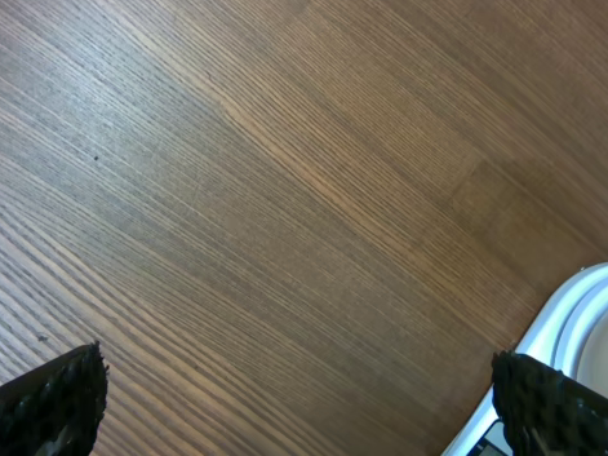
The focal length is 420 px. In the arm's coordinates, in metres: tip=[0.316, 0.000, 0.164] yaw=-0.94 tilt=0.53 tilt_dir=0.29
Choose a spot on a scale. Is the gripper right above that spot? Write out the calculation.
Scale: at (599, 287)
Where the gripper would land: (253, 289)
Error right in the picture ≈ 0.231 m
Error up in the picture ≈ 0.002 m
Picture right, in the arm's axes = (cos(yaw), sin(yaw)) = (cos(-0.94), sin(-0.94)) = (0.590, -0.808)
Picture up, in the arm's axes = (-sin(yaw), cos(yaw)) = (0.808, 0.590)
Move = error right × picture right + error up × picture up = 0.231 × (0.590, -0.808) + 0.002 × (0.808, 0.590) = (0.138, -0.185) m
Target = tip + move = (0.316, 0.000) + (0.138, -0.185) = (0.454, -0.185) m
Distance to move = √(0.138² + (-0.185)²) = 0.231 m
Lined up (within 0.02 m)? 0.231 ≥ 0.02, so no
